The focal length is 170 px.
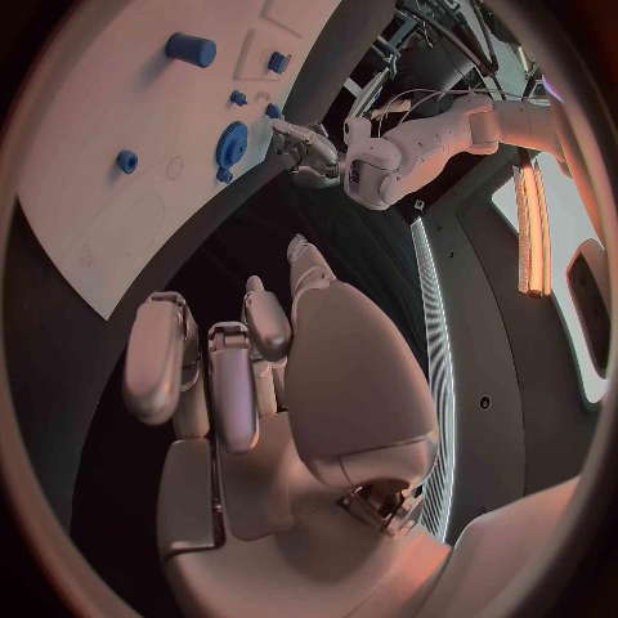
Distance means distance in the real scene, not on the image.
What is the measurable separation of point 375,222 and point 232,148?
1.768 metres

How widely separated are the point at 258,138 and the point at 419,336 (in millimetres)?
1556

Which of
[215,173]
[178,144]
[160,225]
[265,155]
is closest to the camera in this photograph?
[178,144]

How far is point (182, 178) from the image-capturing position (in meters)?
0.157

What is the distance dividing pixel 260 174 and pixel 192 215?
0.811 ft

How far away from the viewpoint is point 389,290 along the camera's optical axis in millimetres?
1246

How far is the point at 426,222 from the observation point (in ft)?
7.751

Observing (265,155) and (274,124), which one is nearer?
(274,124)

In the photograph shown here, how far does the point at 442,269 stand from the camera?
5.414 feet

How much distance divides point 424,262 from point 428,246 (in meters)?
0.278

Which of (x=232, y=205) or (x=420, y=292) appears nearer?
(x=232, y=205)

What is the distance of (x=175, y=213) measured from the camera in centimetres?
18.4

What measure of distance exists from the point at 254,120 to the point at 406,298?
1.556 metres

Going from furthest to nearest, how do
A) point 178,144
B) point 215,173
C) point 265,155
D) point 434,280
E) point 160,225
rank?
1. point 434,280
2. point 265,155
3. point 215,173
4. point 160,225
5. point 178,144

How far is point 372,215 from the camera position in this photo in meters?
1.670

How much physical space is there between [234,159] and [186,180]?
7.8cm

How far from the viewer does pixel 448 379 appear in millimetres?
1037

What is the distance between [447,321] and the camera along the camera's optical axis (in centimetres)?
130.9

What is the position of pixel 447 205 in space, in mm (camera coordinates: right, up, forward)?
(2234, 1287, 1977)

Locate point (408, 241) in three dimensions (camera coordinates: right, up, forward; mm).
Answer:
(1573, 806, 2258)

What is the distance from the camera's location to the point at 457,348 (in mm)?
1093

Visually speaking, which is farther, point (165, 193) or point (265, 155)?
point (265, 155)

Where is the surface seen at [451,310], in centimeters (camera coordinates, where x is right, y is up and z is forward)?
(141.7, -2.0, 131.7)
